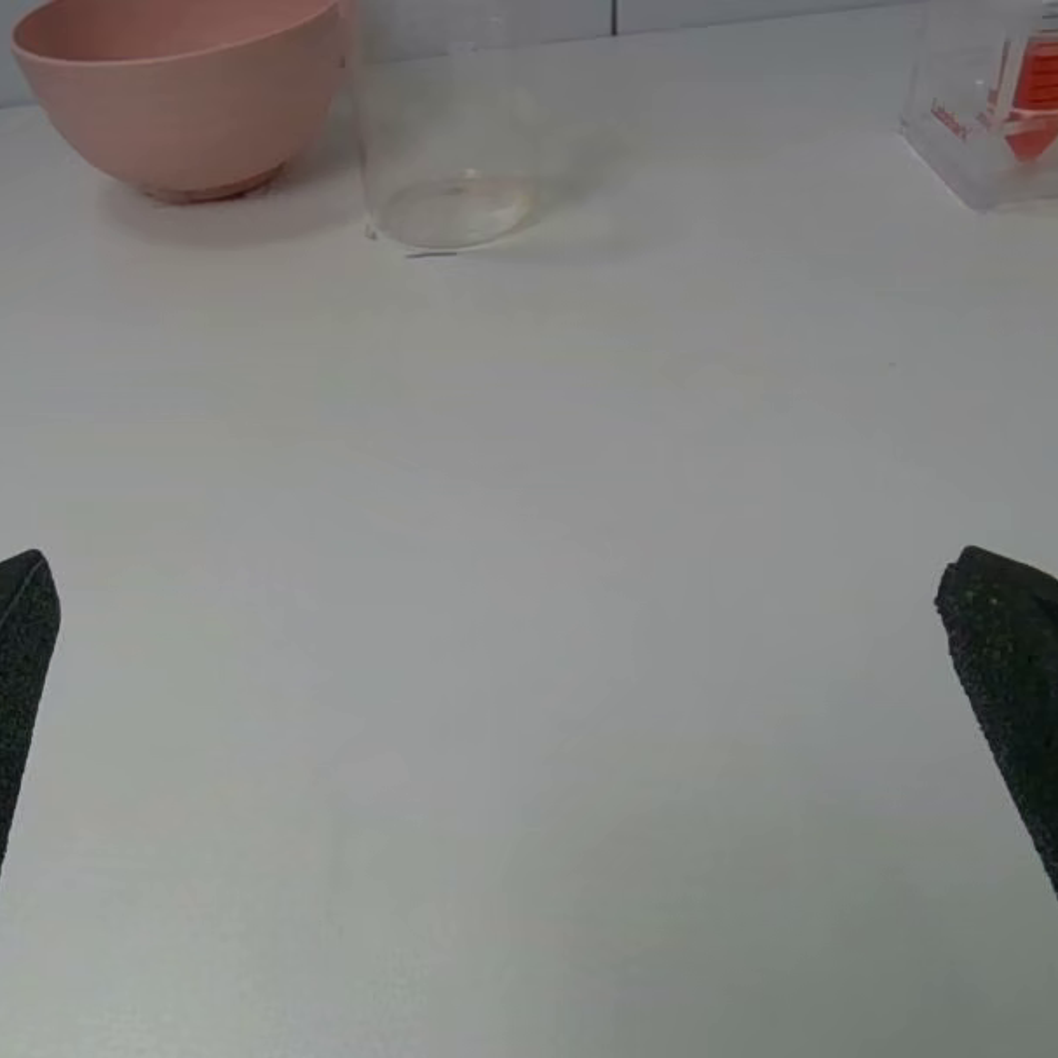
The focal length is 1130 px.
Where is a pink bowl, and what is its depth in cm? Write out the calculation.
Location: (185, 84)
Edge pixels: (39, 101), (330, 101)
Span in the image = 330 - 39 = 291 px
Real span ≈ 12.4 cm
Distance = focal length · real span / span in the image = 1130 · 12.4 / 291 = 48.2 cm
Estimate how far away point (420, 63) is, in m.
0.434
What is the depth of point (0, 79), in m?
0.639
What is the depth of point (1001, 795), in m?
0.249
